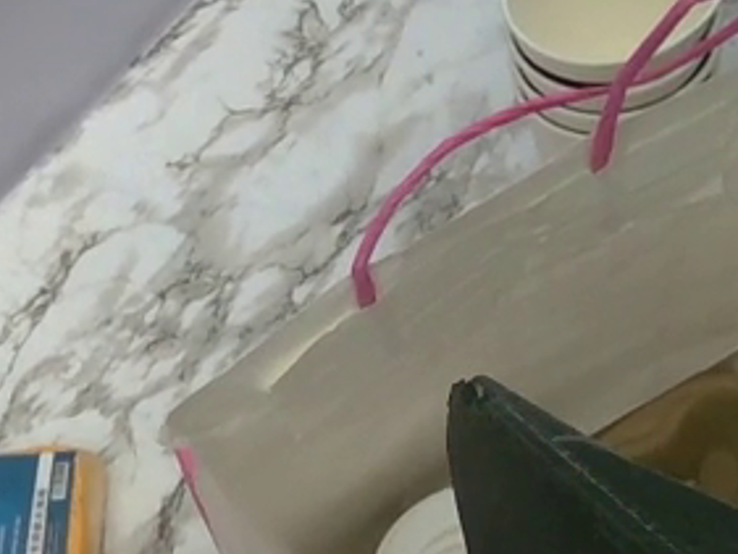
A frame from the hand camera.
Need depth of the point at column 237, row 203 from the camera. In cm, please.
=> 62.5cm
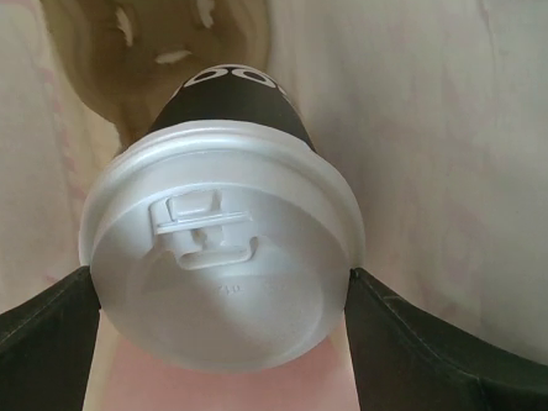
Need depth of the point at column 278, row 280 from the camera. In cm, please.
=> 13.9cm
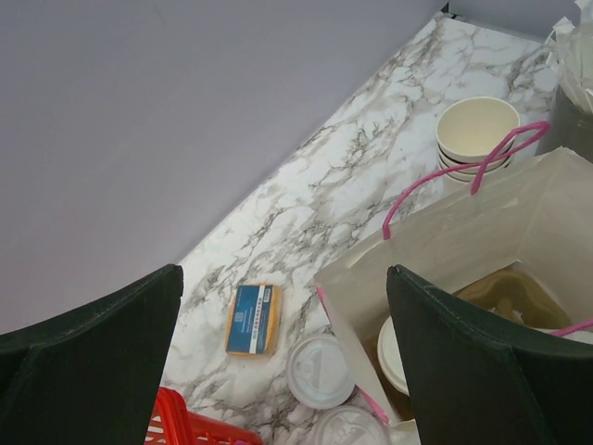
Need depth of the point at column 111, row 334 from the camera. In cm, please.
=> 9.3cm
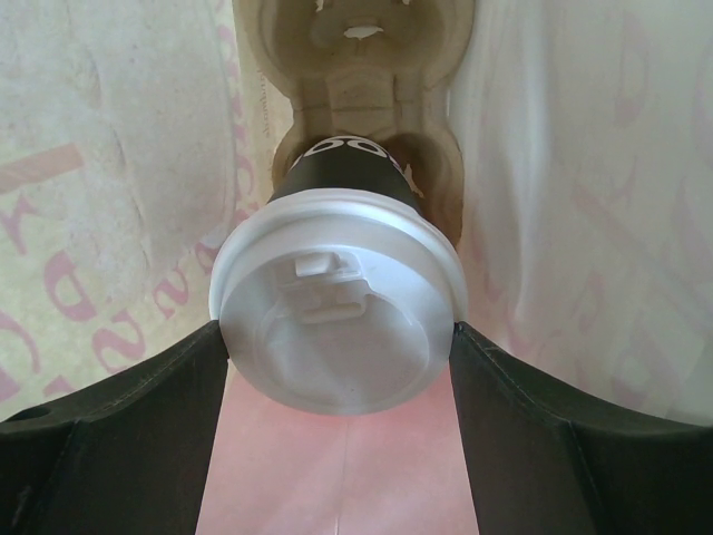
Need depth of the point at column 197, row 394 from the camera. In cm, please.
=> 11.0cm
